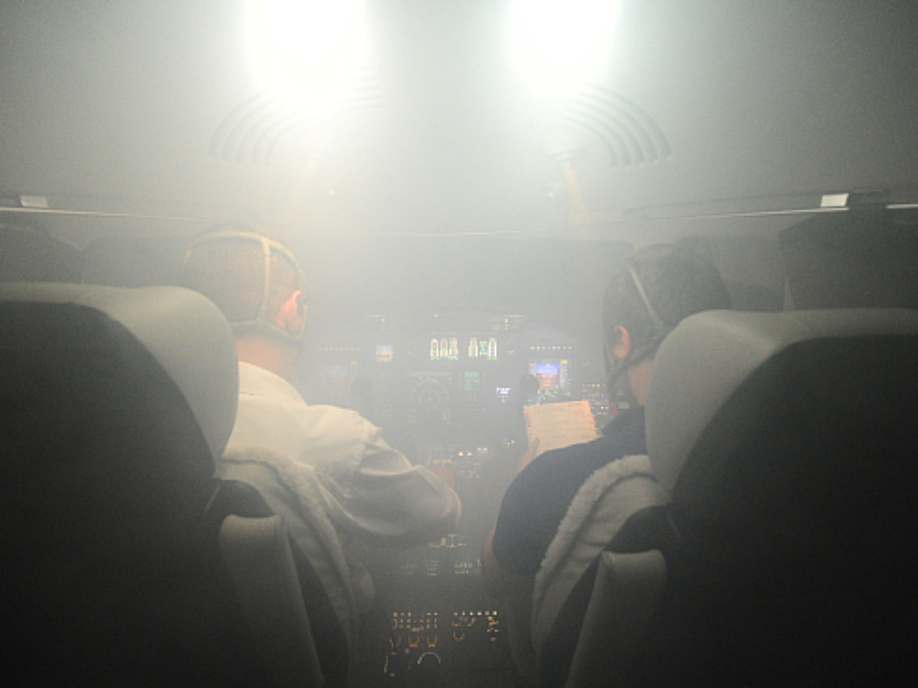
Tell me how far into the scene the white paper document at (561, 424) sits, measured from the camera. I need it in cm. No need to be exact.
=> 120 cm
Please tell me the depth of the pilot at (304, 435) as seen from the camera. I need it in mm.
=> 782 mm
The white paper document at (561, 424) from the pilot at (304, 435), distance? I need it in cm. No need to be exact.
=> 64 cm
